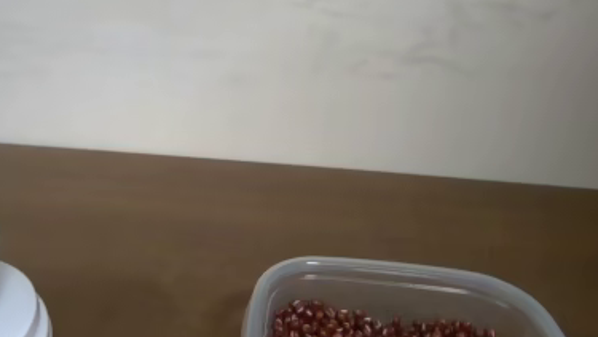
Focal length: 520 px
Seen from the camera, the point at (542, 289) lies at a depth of 441 millimetres.
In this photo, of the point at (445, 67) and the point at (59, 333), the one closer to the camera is the point at (59, 333).
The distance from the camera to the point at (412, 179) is 620 millimetres.
